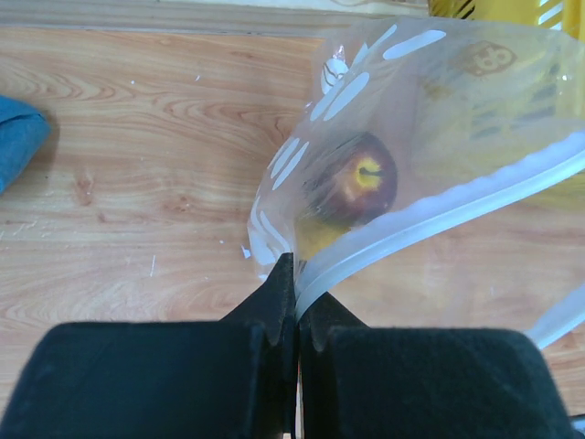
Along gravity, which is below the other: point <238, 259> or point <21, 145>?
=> point <238, 259>
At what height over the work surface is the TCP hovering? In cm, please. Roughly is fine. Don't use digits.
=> twenty-four centimetres
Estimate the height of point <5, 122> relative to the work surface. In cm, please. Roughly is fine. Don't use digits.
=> three centimetres
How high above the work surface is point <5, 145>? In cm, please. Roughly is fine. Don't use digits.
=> four centimetres
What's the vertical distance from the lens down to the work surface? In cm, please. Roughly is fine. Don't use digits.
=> thirty-eight centimetres
